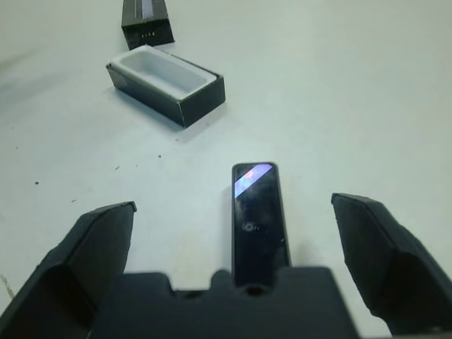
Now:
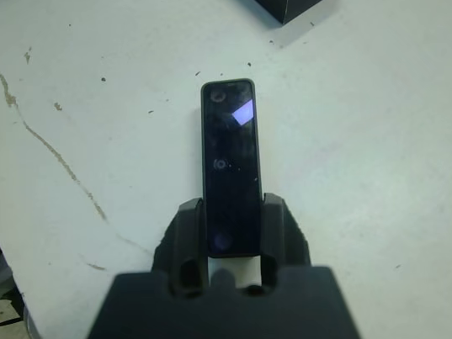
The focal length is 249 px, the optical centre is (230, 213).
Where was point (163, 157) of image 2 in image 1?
hidden
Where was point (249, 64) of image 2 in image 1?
[159, 156]
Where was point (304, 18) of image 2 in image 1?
[201, 122]
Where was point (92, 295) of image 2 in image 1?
out of view
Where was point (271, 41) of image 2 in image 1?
[176, 139]
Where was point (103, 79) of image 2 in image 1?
[36, 183]
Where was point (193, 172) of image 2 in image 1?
hidden
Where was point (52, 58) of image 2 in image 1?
out of view
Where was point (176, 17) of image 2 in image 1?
[103, 133]
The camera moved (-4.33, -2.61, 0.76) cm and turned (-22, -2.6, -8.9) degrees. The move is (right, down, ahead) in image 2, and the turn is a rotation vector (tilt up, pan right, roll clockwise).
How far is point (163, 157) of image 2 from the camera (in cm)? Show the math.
Same point in image 1: hidden, so can't triangulate
Estimated depth ≈ 13.8 cm
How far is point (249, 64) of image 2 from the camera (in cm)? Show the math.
Same point in image 1: (159, 156)
Lens distortion: small
Without the rotation = (159, 156) rotated by (22, 2.6, 8.9) degrees = (178, 29)
Shift in x = 178 - 249 = -71 px
Pixels from centre = 178 - 230 = -52 px
Depth = (focal length × move right - pixels from centre × move ahead) / shift = (249 × (-4.33) - (-52) × 0.76) / (-71) = (-1078.17 - (-39.52)) / (-71) = -1038.65 / (-71) = 14.6 cm
